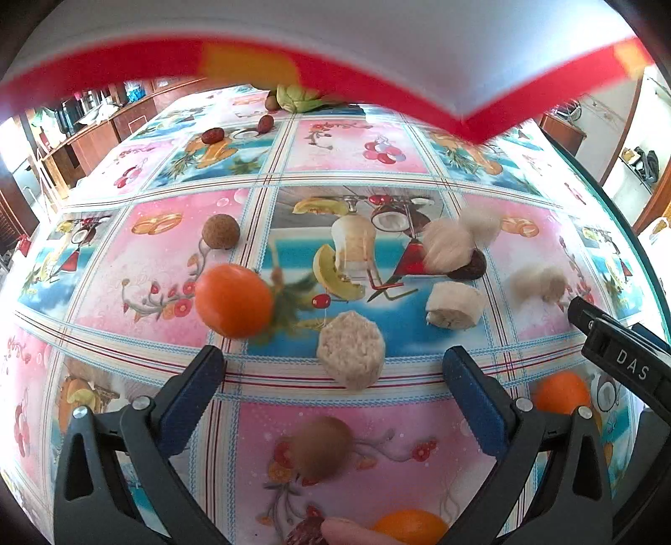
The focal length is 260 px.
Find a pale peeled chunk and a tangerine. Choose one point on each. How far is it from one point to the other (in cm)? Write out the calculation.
Pale peeled chunk: pixel (350, 355), depth ≈ 8.8 cm
Tangerine: pixel (234, 306), depth ≈ 9.9 cm
Offset across the image ≈ 4.9 cm
Depth offset = 9.9 − 8.8 = 1.1 cm
Total distance = √(offset across the image² + depth offset²) = √(4.9² + 1.1²) = 5.0 cm
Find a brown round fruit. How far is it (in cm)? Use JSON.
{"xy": [221, 232], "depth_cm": 13.8}
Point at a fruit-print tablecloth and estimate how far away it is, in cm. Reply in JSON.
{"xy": [344, 155], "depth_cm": 21.2}
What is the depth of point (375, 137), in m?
0.24
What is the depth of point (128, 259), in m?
0.14
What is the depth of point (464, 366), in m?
0.09
